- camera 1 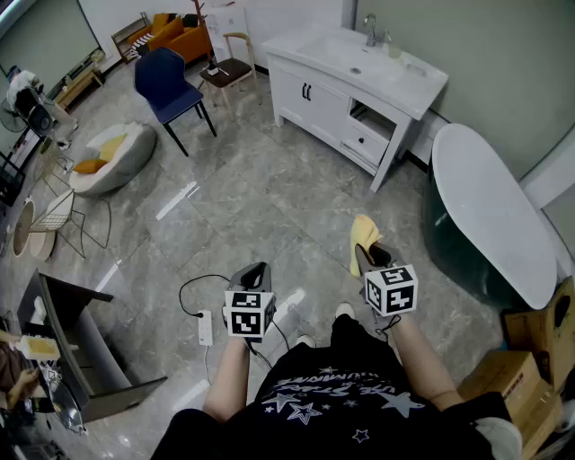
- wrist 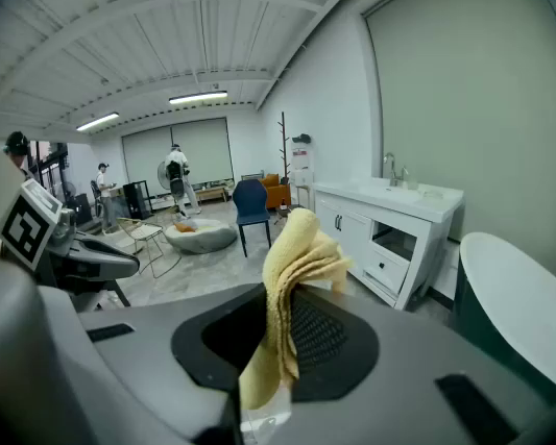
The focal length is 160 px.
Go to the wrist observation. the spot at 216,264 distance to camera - 1.75 m
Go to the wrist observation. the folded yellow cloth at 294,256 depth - 0.09 m
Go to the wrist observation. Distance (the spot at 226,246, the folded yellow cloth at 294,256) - 2.16 m
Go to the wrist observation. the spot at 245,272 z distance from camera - 1.57 m
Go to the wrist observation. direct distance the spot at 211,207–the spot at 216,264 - 2.58 m
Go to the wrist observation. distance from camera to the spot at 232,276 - 1.54 m
